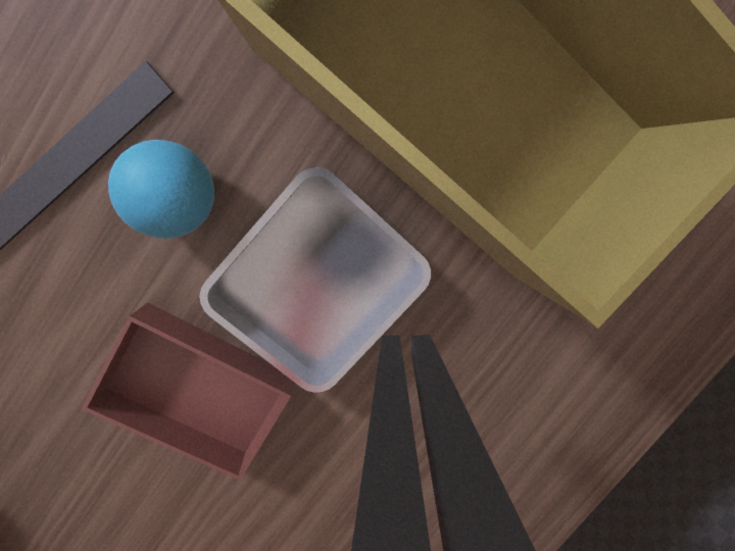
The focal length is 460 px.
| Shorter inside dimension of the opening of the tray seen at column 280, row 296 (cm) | 6.8 |
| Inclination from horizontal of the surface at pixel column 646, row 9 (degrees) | 90 |
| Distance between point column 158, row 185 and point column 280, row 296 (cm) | 7.5 |
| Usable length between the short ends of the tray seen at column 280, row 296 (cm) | 7.6 |
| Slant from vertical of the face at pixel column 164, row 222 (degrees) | 50 |
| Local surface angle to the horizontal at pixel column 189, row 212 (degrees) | 52 |
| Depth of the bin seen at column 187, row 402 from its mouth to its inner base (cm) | 1.9 |
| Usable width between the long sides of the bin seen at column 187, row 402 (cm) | 4.7 |
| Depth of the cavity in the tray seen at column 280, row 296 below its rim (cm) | 1.6 |
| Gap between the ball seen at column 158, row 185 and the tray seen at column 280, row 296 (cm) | 1.7 |
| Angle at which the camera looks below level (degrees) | 76 |
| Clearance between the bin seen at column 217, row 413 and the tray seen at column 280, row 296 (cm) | 0.6 |
